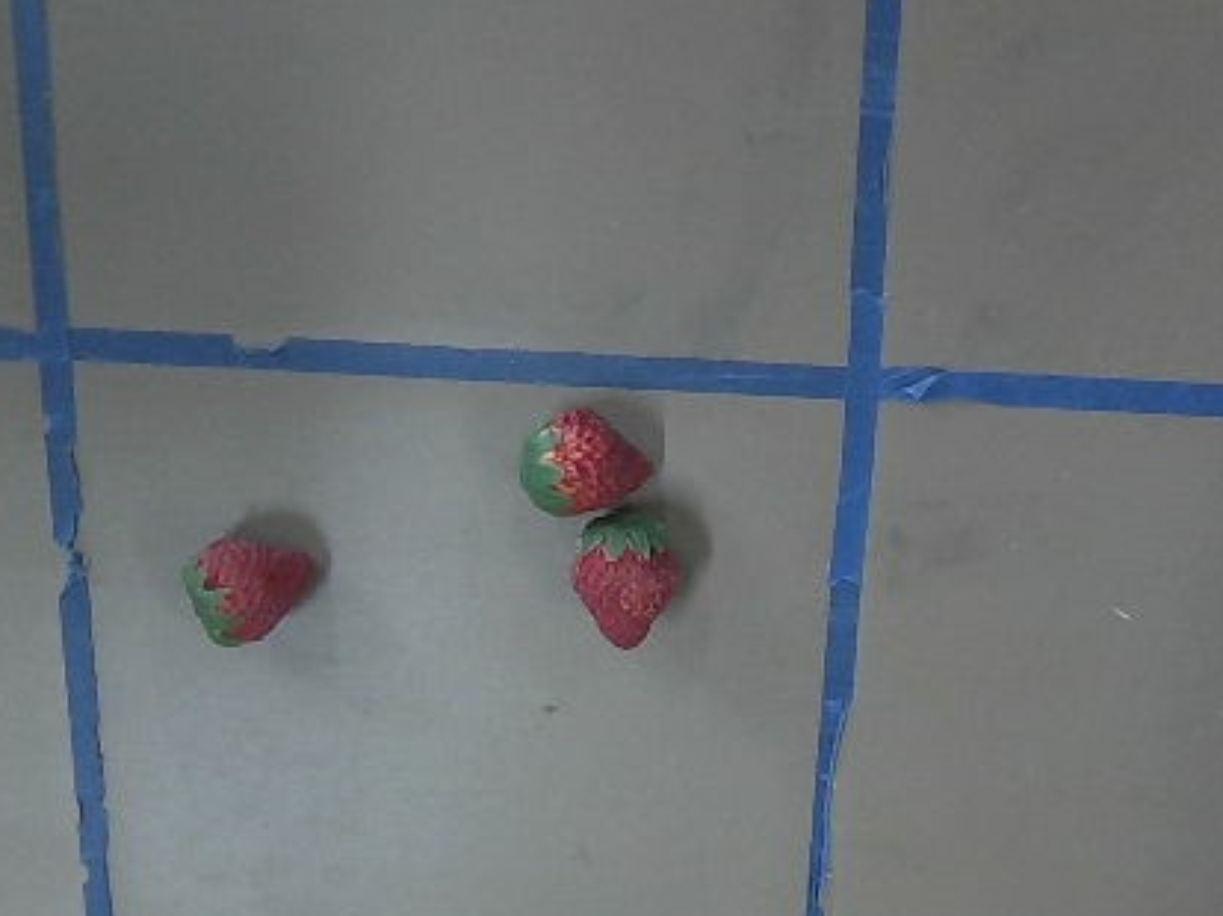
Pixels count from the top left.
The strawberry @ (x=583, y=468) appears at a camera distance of 39.4cm.
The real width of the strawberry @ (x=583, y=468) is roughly 3.0cm.
